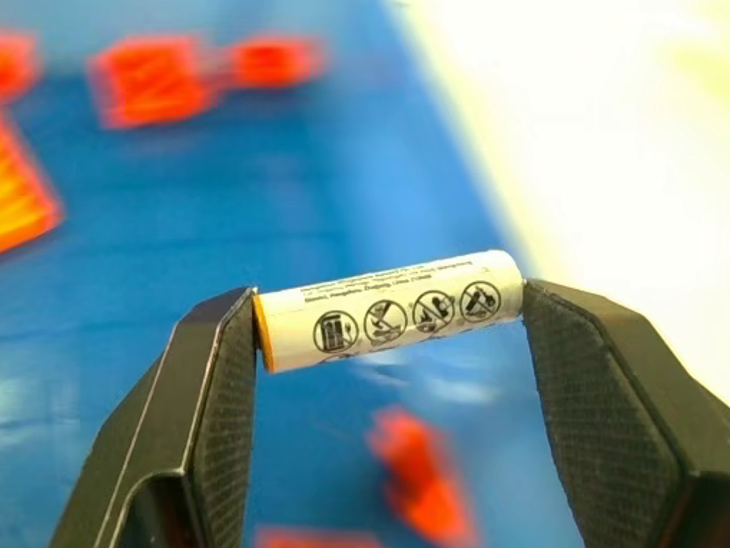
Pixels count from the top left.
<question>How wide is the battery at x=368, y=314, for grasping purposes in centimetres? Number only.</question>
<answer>1.4</answer>
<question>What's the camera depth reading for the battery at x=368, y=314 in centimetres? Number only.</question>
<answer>9.9</answer>
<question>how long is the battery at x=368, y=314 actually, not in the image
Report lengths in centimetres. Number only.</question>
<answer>4.8</answer>
